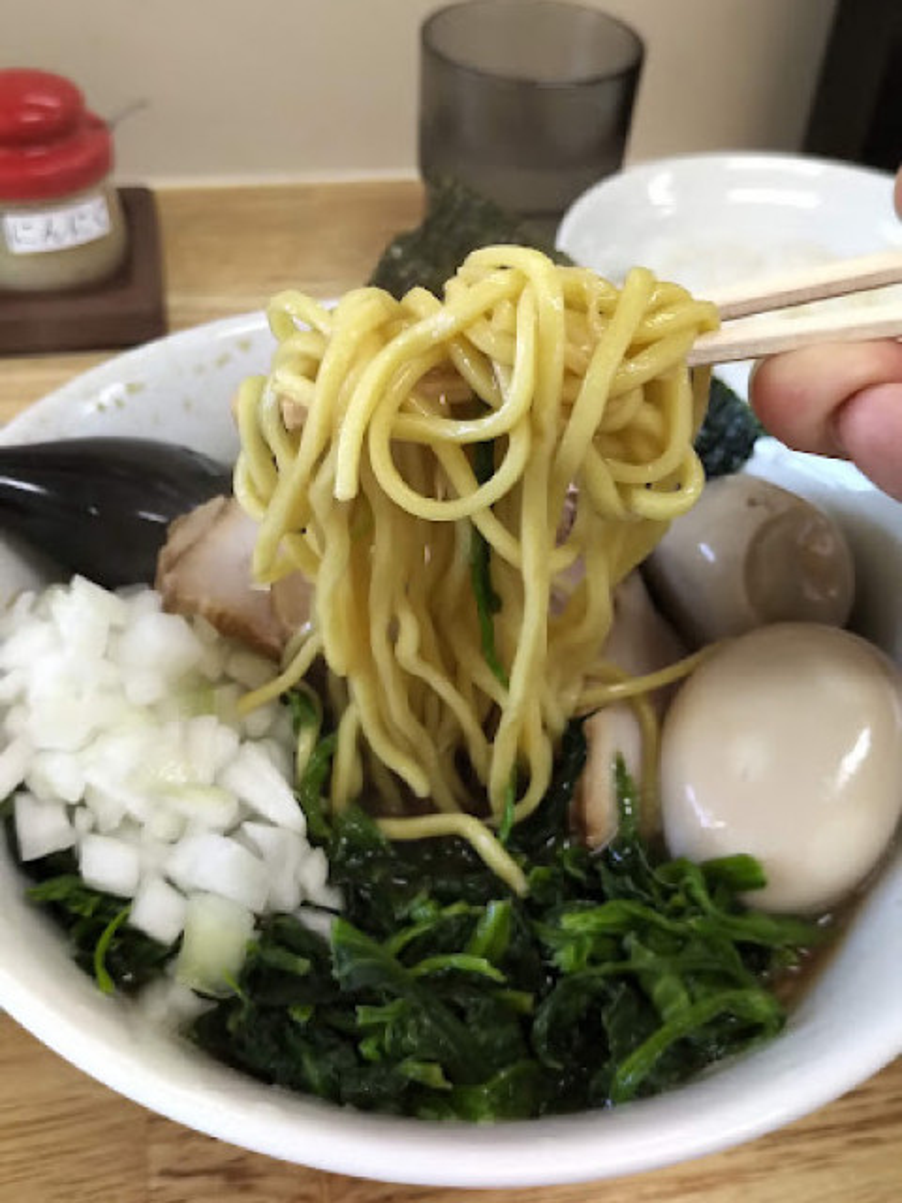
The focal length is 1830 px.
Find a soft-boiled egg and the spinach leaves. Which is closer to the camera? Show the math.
Soft-boiled egg: pixel (750, 562), depth ~ 40.3 cm
Spinach leaves: pixel (508, 972), depth ~ 35.0 cm
Depths: 35.0 < 40.3
Closer to the camera: spinach leaves
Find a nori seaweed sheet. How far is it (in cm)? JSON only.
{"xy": [450, 239], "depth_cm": 47.1}
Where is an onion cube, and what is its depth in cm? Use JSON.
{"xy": [218, 869], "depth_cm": 34.6}
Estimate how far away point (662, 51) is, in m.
0.621
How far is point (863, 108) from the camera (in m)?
0.608
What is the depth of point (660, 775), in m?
0.373
